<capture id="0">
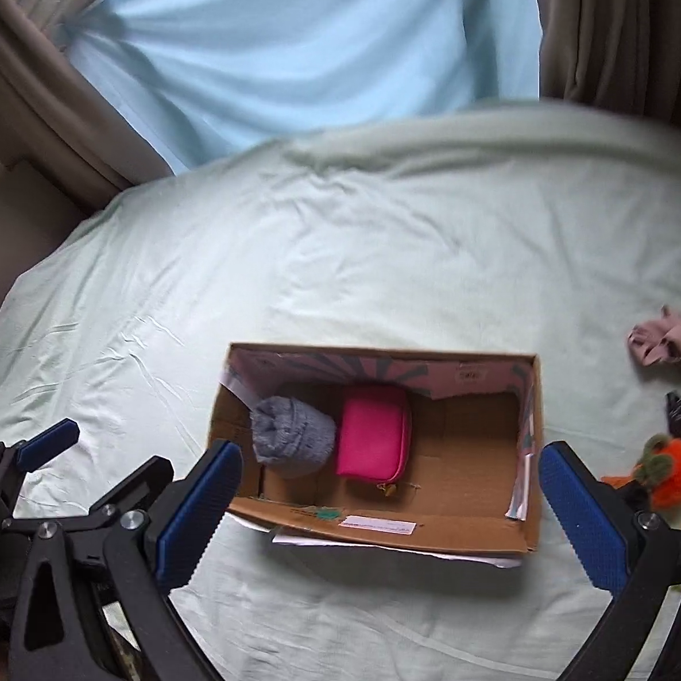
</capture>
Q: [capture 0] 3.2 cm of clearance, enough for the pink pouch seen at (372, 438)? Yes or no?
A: No.
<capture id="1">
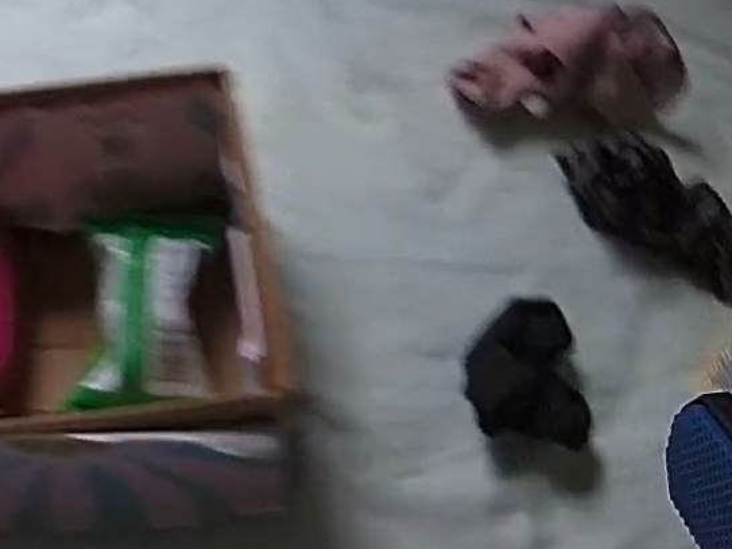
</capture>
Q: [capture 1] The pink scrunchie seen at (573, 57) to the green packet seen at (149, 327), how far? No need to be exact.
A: About 28 cm apart.
